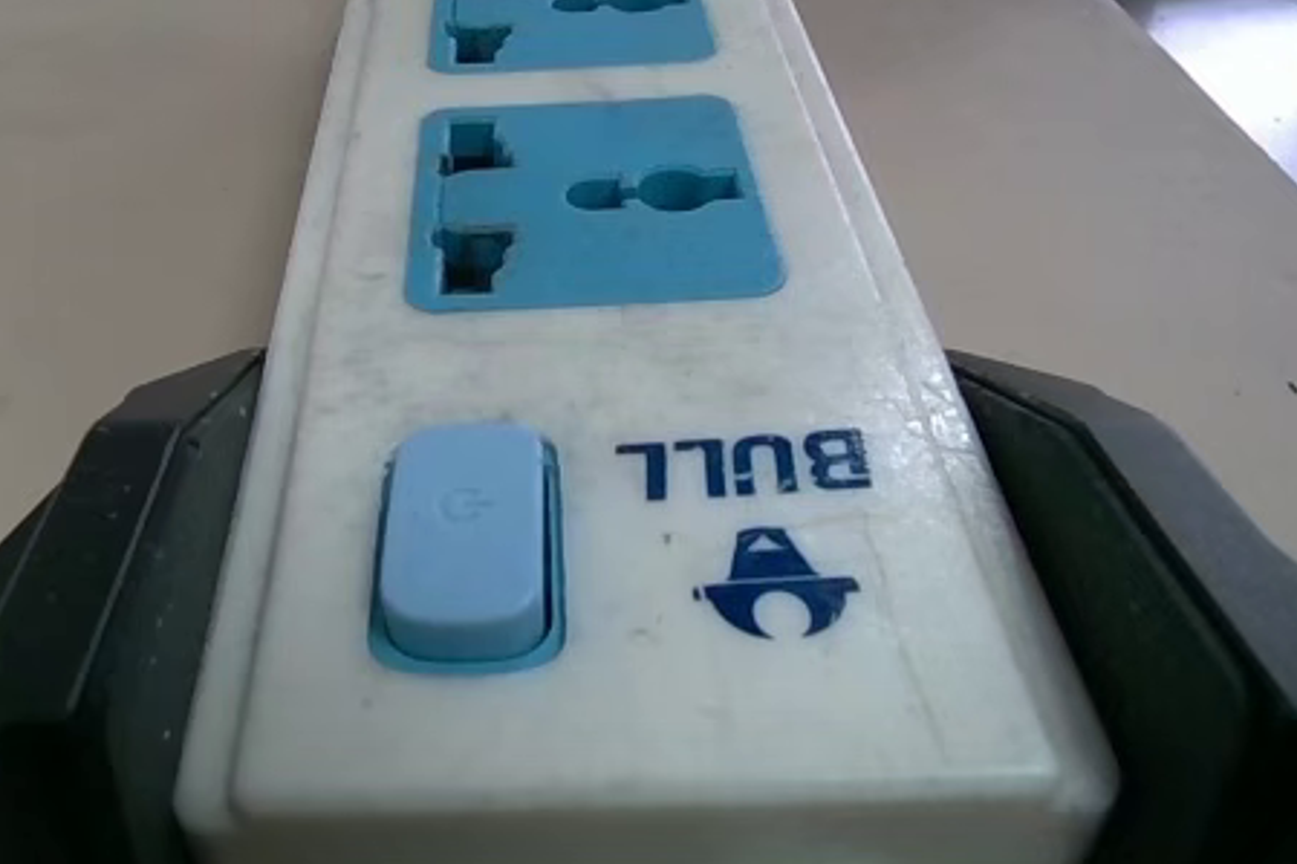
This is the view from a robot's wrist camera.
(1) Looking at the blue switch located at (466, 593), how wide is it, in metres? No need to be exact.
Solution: 0.01
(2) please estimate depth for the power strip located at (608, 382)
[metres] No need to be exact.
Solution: 0.09
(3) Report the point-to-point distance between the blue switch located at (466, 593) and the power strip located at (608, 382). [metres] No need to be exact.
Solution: 0.02
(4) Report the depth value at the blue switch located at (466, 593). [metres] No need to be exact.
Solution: 0.07
